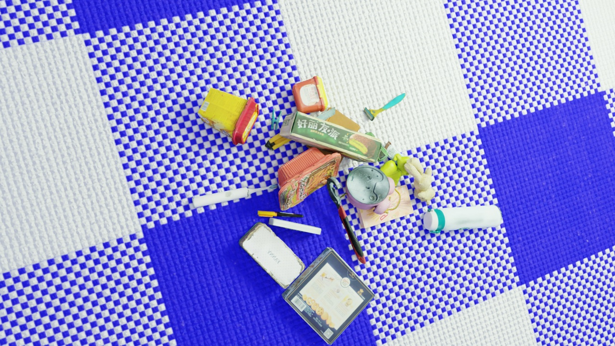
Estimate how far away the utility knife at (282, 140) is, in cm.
117.2
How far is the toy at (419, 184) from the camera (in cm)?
122.4
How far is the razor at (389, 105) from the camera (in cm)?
124.9
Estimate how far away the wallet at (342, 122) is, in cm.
120.5
